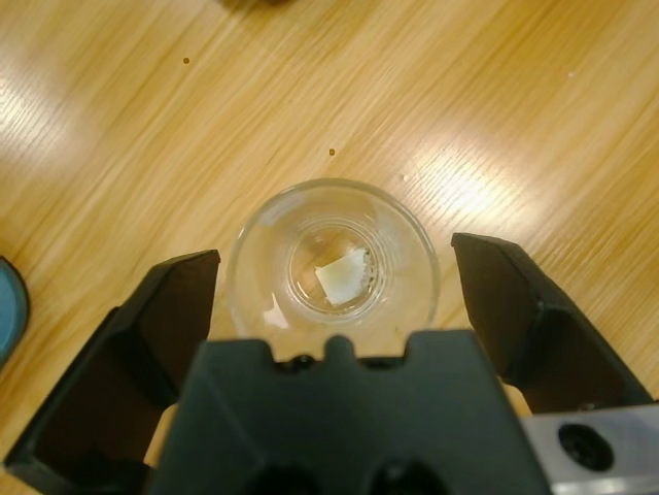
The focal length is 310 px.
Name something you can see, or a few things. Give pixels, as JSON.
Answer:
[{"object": "glass", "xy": [333, 269]}]

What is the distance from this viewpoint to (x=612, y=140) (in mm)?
178

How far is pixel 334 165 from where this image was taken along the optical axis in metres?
0.179

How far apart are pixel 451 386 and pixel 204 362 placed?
0.042m

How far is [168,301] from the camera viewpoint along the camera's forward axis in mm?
85

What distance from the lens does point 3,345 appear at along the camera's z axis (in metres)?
0.177

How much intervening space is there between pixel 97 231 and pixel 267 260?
0.103 metres

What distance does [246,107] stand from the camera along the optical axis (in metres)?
0.176

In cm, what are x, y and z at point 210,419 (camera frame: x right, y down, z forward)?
(-1.9, 2.3, 4.6)

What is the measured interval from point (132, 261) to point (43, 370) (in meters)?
0.093

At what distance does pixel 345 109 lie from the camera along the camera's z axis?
0.176 m

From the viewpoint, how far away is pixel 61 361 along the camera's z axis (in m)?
0.188

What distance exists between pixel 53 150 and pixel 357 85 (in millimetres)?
184

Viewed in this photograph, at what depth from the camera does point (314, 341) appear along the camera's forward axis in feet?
0.613

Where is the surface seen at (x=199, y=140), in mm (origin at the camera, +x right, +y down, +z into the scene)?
(-80, -73, 177)
